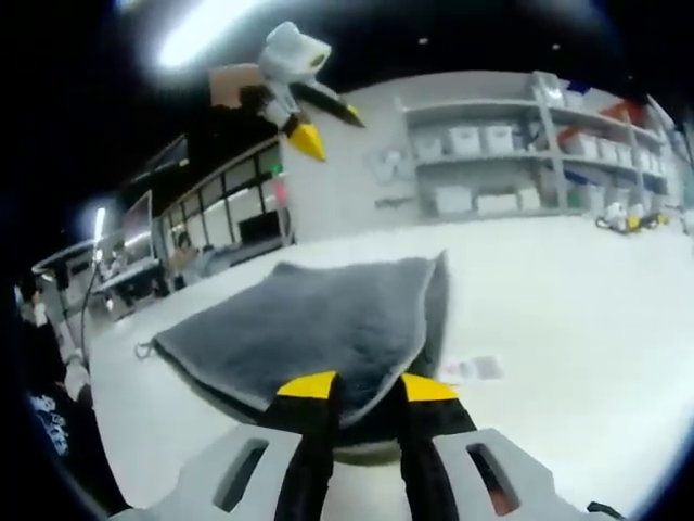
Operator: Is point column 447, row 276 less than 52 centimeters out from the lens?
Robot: Yes.
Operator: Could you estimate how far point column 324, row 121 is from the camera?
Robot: 256 centimeters.
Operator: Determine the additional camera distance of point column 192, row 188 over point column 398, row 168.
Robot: 140 centimeters.
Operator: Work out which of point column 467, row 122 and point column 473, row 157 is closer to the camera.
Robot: Point column 473, row 157.
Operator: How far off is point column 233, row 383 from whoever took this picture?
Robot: 13 centimeters.
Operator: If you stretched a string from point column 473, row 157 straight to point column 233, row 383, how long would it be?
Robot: 221 centimeters.
